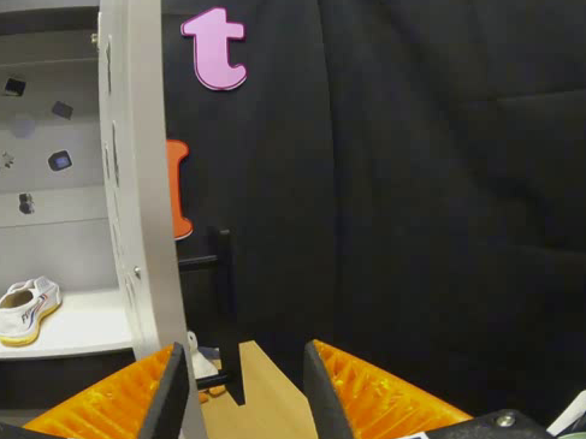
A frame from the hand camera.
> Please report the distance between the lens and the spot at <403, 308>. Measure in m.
It's 1.179 m away.
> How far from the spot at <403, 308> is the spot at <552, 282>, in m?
Roughly 0.527 m in a straight line.
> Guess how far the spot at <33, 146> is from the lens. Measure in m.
About 0.643 m.
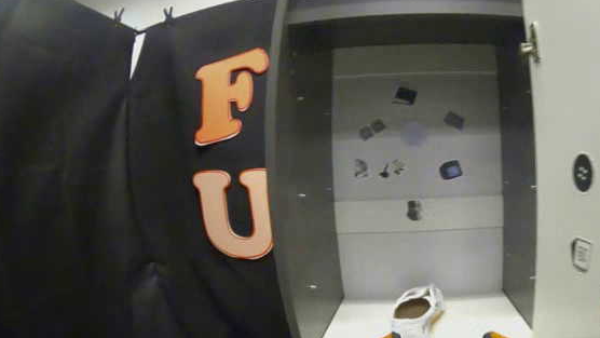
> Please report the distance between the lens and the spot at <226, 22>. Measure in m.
It's 1.162 m away.
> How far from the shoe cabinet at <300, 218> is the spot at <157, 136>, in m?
Roughly 0.870 m in a straight line.
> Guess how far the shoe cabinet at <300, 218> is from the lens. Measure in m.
About 0.526 m.
